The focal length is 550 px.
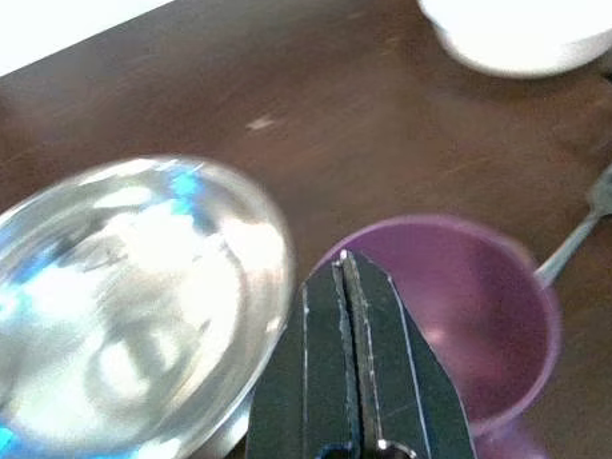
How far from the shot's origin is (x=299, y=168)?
379 mm

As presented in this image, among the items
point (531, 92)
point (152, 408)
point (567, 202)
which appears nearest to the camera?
point (152, 408)

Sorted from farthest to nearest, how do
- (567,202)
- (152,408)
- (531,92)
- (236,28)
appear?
(236,28)
(531,92)
(567,202)
(152,408)

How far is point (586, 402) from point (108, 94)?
0.441 m

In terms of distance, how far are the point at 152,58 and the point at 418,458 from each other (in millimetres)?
518

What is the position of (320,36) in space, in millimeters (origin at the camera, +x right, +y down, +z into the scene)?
(14, -181, 495)

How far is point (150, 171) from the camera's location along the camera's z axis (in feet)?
0.981

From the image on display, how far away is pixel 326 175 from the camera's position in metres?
0.370

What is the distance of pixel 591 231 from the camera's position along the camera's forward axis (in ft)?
1.004

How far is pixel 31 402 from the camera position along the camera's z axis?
244mm

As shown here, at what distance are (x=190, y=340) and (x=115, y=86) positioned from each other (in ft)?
1.052

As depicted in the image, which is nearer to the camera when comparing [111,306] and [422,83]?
[111,306]

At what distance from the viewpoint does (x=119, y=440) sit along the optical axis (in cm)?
23.5

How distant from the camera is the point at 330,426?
6.9cm

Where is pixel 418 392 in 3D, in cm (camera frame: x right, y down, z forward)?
(1.5, 2.2, 7.2)

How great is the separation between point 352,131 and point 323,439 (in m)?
0.345

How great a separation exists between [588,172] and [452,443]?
12.26 inches

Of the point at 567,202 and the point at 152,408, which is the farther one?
the point at 567,202

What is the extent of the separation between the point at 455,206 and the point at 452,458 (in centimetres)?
28.0

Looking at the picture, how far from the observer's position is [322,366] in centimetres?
7.6

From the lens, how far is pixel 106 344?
10.51 inches

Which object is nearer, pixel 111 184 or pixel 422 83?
pixel 111 184

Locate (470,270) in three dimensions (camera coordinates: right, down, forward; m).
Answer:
(0.073, 0.018, 0.243)
